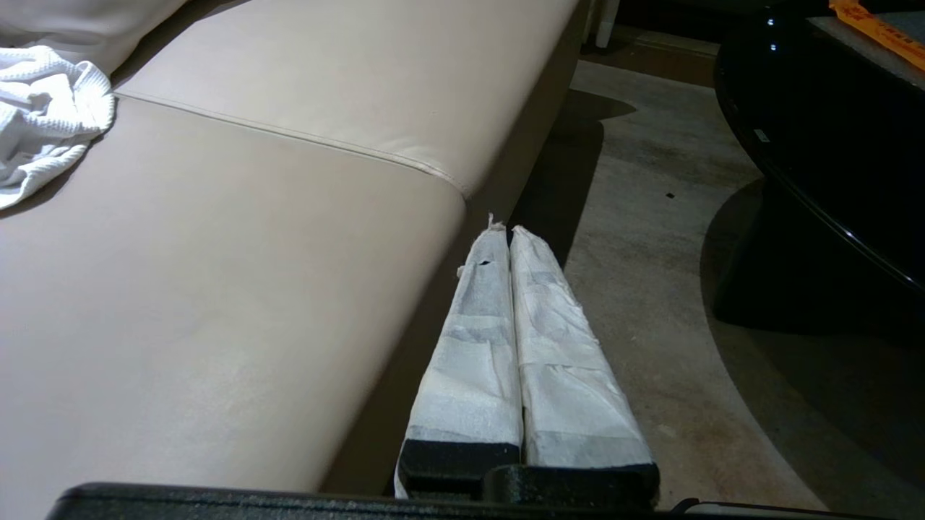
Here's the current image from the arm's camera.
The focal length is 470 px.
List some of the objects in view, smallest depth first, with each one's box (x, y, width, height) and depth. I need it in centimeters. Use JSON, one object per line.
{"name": "black glossy table", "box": [713, 0, 212, 334], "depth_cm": 44.3}
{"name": "white cloth", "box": [0, 46, 115, 163], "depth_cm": 50.1}

